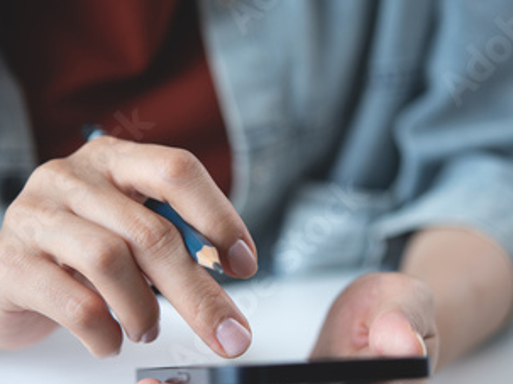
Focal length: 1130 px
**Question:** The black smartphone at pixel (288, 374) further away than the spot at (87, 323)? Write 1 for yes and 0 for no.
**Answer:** 0

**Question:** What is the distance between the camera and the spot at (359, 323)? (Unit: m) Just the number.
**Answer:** 0.69

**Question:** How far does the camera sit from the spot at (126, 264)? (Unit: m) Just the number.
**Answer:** 0.62

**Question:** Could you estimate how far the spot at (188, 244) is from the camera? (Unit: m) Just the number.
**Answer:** 0.63

